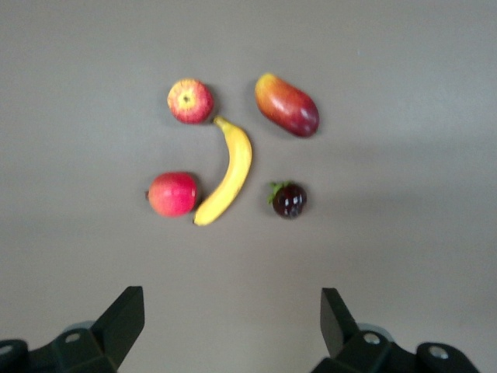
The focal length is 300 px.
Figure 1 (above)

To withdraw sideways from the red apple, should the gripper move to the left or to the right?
right
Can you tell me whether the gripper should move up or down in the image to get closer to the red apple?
up
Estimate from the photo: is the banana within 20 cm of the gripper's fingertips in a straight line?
No
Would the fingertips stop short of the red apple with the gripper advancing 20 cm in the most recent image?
Yes
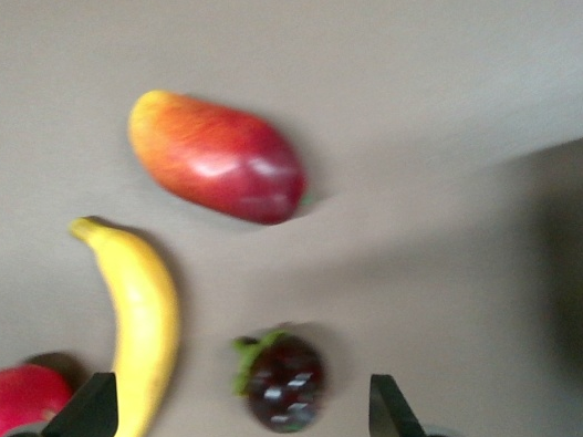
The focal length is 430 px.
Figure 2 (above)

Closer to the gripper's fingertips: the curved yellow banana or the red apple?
curved yellow banana
